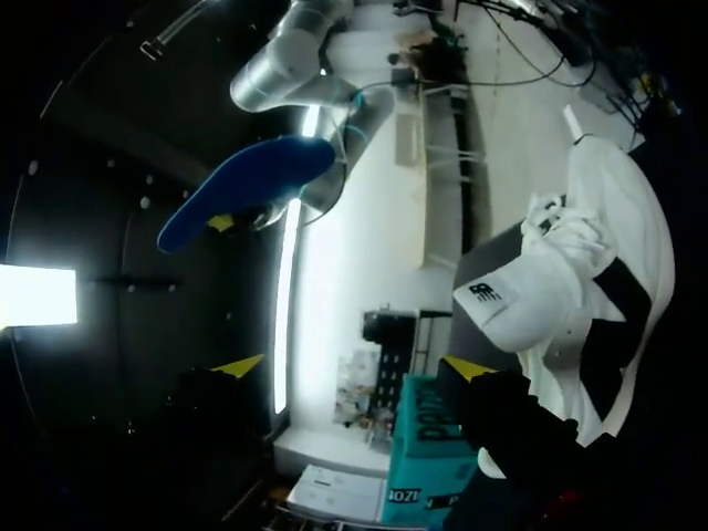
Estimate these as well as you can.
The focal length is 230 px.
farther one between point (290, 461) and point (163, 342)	Point (290, 461).
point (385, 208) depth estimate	3.16m.
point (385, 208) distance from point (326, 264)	1.15m.
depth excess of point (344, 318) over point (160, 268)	1.40m.
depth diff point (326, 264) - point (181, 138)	1.60m.
